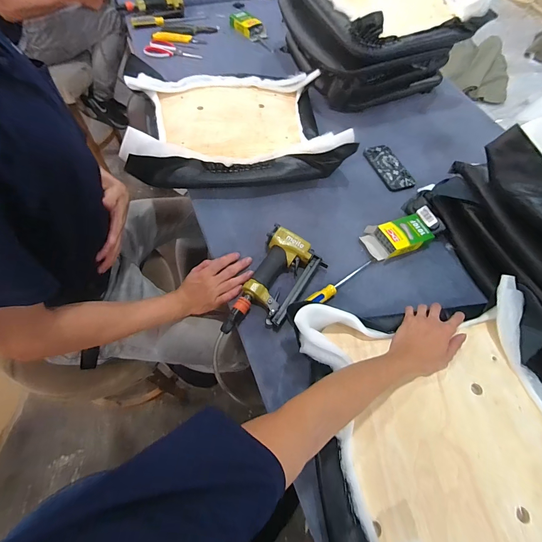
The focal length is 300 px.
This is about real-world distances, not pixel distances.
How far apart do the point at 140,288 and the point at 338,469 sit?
0.557m

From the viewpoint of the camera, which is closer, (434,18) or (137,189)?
(434,18)

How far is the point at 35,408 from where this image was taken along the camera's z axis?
121.9 centimetres

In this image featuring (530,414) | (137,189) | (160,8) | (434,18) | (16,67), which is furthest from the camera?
(137,189)

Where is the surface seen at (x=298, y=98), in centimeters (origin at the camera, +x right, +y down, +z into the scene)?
(8.4, -53.1, 93.9)

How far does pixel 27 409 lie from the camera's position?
3.987ft

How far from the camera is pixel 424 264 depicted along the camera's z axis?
71.9 cm

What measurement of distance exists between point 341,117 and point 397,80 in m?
0.201

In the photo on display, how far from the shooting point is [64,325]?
1.542 ft

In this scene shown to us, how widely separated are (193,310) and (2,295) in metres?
0.346

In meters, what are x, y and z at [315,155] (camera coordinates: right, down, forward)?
(0.110, -0.287, 0.758)

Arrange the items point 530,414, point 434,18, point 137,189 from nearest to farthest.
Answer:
point 530,414, point 434,18, point 137,189

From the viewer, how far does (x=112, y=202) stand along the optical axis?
1.984 feet

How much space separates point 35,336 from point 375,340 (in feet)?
1.808

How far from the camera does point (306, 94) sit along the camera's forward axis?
3.249ft

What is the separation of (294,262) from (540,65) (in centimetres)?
193.0

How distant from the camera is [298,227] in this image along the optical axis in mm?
765

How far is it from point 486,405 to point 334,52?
953 millimetres

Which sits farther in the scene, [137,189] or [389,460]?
[137,189]

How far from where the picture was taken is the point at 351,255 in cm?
71.8

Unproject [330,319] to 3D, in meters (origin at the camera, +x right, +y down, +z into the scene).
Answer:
(0.108, 0.089, 0.555)

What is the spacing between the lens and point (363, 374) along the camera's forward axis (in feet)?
1.372

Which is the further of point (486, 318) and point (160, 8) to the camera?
point (160, 8)
